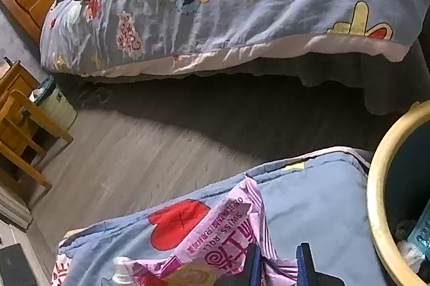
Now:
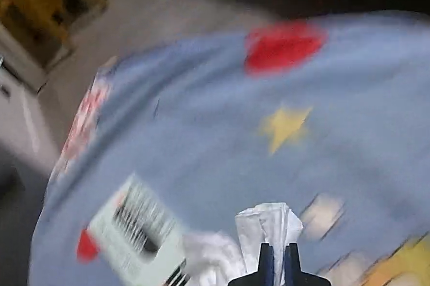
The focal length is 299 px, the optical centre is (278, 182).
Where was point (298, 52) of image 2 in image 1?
[188, 222]
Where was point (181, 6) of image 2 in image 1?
[130, 135]
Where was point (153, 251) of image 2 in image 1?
out of view
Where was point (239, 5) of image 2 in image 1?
[177, 127]
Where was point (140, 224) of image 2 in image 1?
out of view
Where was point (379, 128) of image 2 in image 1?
out of view
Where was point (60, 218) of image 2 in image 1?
out of view
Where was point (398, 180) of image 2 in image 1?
out of view
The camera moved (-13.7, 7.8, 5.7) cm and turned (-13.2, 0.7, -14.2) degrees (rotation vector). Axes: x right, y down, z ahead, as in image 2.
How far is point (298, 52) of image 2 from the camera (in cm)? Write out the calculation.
Same point in image 1: (188, 222)
Lens distortion: too large to triangulate
Depth by eye: about 30.0 cm
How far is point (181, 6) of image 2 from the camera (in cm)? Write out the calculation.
Same point in image 1: (130, 135)
Lens distortion: too large to triangulate
Depth by eye: about 84.7 cm
